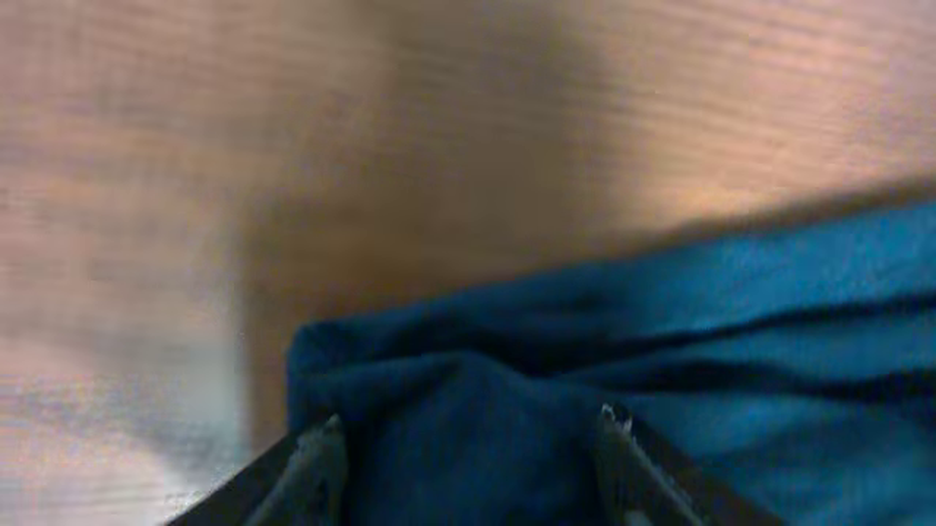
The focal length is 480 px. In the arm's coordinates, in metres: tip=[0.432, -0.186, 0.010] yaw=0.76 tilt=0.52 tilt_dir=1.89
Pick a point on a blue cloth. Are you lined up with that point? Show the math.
Blue cloth: at (702, 336)
Going straight down, the gripper lands at: (456, 418)
Gap right in the image ≈ 0.063 m
Gap up in the image ≈ 0.016 m
Image right, in the arm's axes = (cos(yaw), sin(yaw)) = (cos(0.76), sin(0.76)) = (0.725, 0.689)
Image up, in the arm's axes = (-sin(yaw), cos(yaw)) = (-0.689, 0.725)
Move = gap right × image right + gap up × image up = 0.063 × (0.725, 0.689) + 0.016 × (-0.689, 0.725) = (0.035, 0.055) m
Goal = tip + move = (0.432, -0.186) + (0.035, 0.055) = (0.467, -0.131) m
Length of the move = √(0.035² + 0.055²) = 0.065 m
Lined up (within 0.02 m)? 0.065 ≥ 0.02, so no
